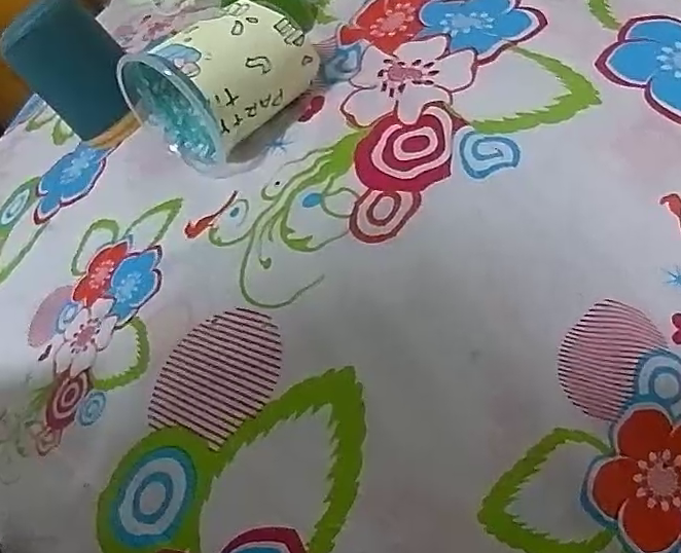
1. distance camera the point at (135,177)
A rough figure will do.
Roughly 352 mm from the viewpoint.
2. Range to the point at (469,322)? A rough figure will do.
The camera is 193 mm from the point at (469,322).
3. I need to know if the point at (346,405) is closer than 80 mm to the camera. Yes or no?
No
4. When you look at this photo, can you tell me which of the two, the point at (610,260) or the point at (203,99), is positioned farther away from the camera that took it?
The point at (203,99) sits farther back.
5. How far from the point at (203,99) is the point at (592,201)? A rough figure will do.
I get 162 mm.
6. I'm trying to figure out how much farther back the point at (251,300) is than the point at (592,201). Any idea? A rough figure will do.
Close to 39 mm.
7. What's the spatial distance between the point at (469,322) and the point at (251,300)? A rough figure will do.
About 88 mm, straight-line.
